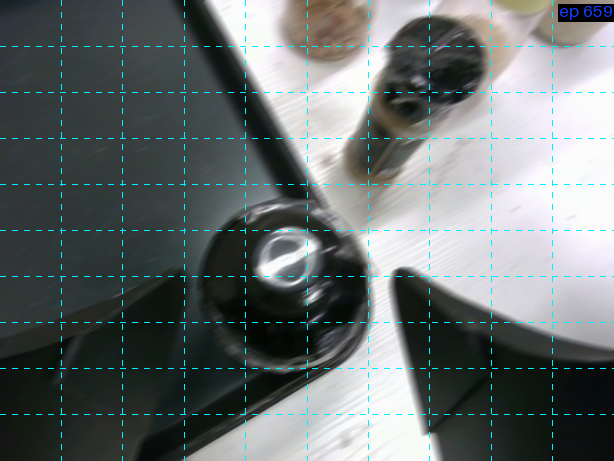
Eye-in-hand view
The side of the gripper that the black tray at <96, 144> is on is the left.
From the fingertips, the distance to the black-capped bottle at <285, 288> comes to 34 millimetres.
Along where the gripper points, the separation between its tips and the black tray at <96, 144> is 116 millimetres.
